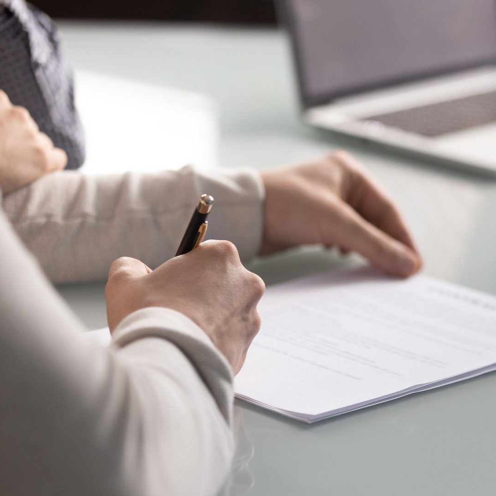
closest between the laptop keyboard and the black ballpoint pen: The black ballpoint pen
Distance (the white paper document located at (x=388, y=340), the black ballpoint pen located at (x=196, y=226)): 5.8 in
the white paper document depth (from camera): 32.2 in
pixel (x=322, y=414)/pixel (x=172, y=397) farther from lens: Pixel (x=322, y=414)
